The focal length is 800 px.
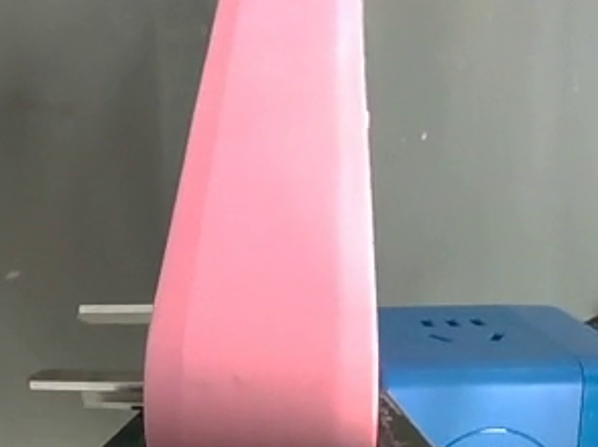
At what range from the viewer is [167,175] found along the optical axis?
22.4 centimetres

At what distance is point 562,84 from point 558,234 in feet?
0.27

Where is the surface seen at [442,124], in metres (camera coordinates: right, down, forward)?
(0.060, -0.041, 0.343)

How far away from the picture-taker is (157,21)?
219 millimetres

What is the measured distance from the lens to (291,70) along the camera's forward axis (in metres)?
0.15

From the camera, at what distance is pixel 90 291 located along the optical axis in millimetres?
204

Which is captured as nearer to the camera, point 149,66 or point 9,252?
point 9,252

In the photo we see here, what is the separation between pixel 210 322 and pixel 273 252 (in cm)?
1.4

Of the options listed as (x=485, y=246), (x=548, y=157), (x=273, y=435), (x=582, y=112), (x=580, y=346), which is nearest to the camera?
(x=273, y=435)

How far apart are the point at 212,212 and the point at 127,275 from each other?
10.0cm

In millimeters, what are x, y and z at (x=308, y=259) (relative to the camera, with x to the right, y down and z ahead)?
(1, 5, 115)

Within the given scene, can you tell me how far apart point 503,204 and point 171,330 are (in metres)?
0.31

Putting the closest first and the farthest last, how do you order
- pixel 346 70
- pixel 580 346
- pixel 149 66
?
pixel 346 70
pixel 580 346
pixel 149 66

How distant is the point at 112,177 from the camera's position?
209 mm

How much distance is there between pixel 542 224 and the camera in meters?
0.43

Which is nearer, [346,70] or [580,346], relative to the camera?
[346,70]

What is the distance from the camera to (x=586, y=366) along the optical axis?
0.552ft

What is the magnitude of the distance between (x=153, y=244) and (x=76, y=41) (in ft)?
0.19

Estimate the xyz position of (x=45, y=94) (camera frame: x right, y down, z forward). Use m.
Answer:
(-0.061, -0.031, 0.192)

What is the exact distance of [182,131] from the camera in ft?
0.75

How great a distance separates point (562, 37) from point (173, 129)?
11.18 inches

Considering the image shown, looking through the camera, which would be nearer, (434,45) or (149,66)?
(149,66)

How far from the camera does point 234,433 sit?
106mm
